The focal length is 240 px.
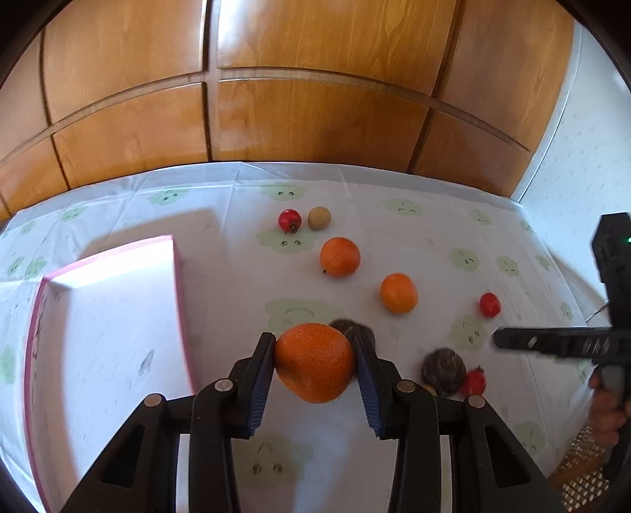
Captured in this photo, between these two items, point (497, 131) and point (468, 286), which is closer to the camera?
point (468, 286)

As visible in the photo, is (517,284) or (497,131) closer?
(517,284)

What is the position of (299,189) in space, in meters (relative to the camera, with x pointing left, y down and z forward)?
(0.020, -0.120, 0.327)

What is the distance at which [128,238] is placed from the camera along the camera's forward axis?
230 mm

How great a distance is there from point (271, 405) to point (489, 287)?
301mm

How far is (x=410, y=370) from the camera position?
0.187 meters

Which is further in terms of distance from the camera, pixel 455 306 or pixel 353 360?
pixel 455 306

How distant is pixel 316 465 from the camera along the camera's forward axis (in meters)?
0.131

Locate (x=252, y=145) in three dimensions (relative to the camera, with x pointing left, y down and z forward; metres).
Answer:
(0.105, -0.222, 0.364)

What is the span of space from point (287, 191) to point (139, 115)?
30.6 cm

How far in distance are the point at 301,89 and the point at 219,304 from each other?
33.6cm

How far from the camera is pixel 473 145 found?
38.5cm

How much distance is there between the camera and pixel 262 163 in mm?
364

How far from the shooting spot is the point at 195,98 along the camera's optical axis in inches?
10.80

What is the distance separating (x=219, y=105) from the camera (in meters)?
0.297

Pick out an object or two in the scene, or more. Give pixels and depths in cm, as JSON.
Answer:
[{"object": "tabletop", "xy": [394, 237], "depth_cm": 29.2}, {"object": "pink-rimmed tray", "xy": [178, 283], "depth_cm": 18.6}, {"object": "orange", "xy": [314, 362], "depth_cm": 10.0}]

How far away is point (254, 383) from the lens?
8.1 centimetres

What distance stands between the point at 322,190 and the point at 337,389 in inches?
11.39
